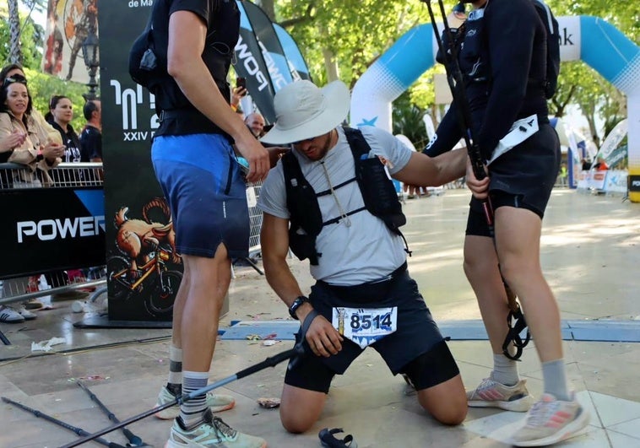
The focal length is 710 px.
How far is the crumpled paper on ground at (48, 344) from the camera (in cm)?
478.1
